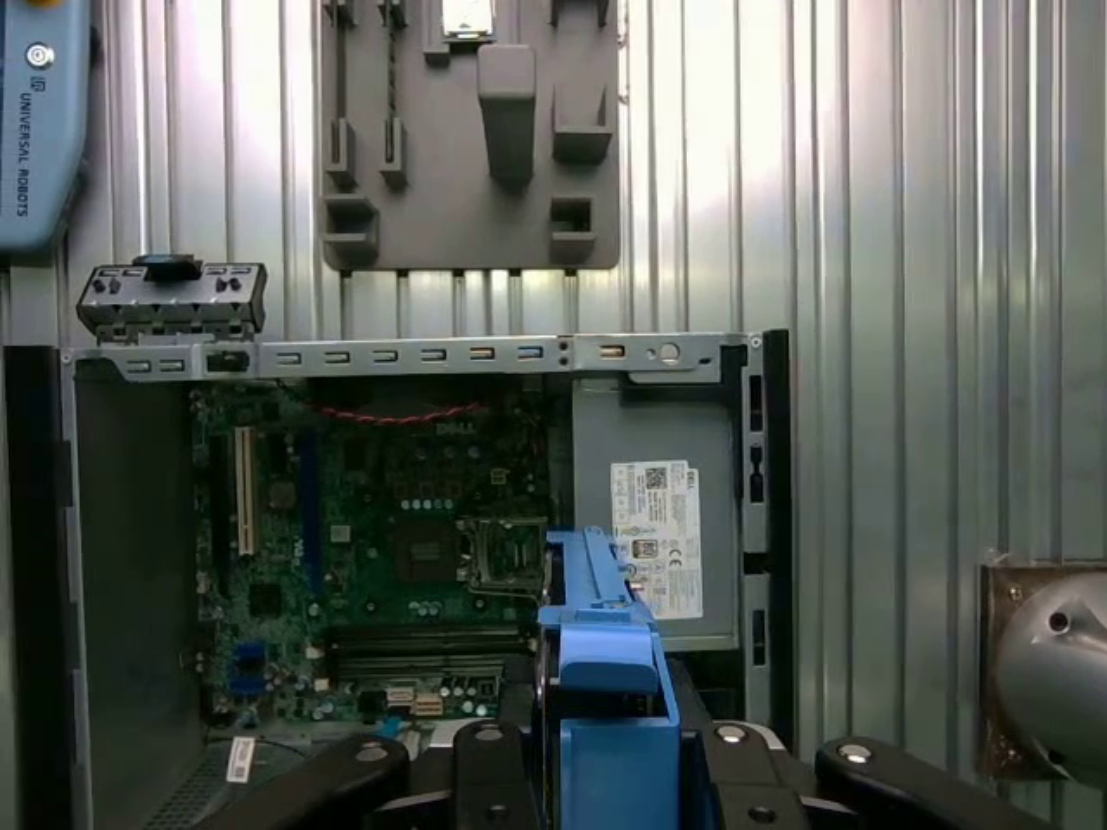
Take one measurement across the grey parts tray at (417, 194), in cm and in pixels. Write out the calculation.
Real span ≈ 19.4 cm
Edges: (324, 134), (616, 134)
Apparent span = 616 - 324 = 292 px
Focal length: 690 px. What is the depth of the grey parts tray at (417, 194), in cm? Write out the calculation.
Distance from the camera = focal length * real span / apparent span = 690 * 19.4 / 292 = 45.8 cm
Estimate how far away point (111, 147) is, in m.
0.48
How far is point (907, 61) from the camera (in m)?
0.50
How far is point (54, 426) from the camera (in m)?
0.31
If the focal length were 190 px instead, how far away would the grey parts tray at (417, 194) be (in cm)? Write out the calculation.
Distance from the camera = focal length * real span / apparent span = 190 * 19.4 / 292 = 12.6 cm
